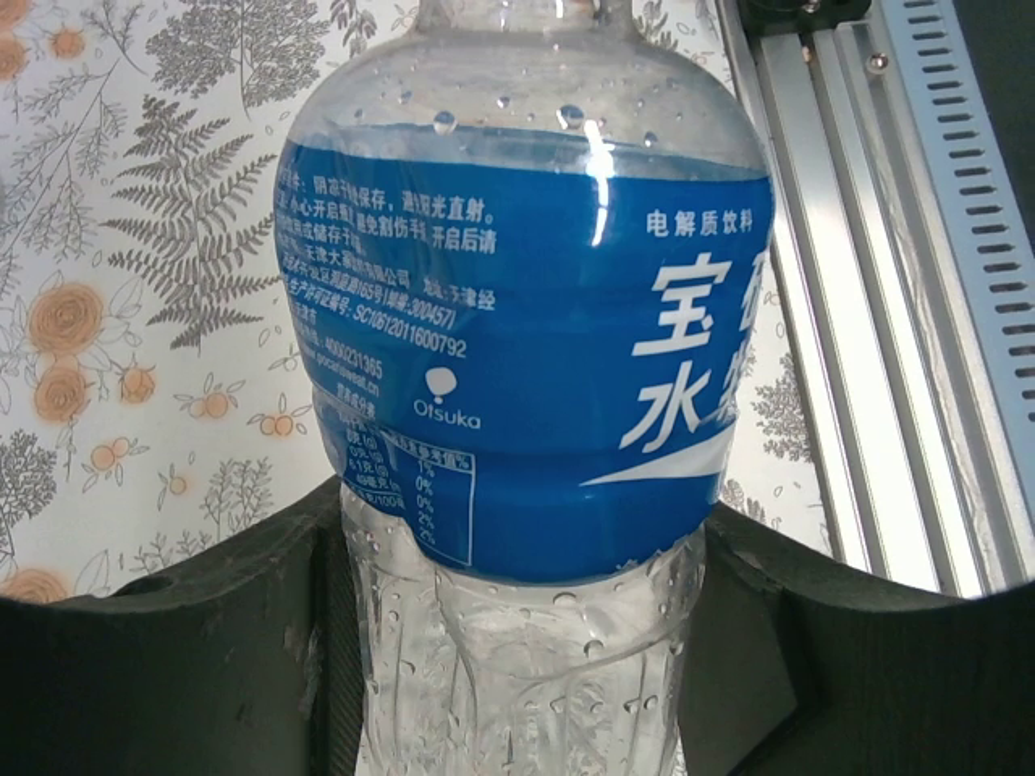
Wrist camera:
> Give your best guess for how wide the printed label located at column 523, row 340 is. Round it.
5 centimetres.
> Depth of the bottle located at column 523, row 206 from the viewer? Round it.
6 centimetres.
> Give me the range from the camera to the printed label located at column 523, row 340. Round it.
6 centimetres.
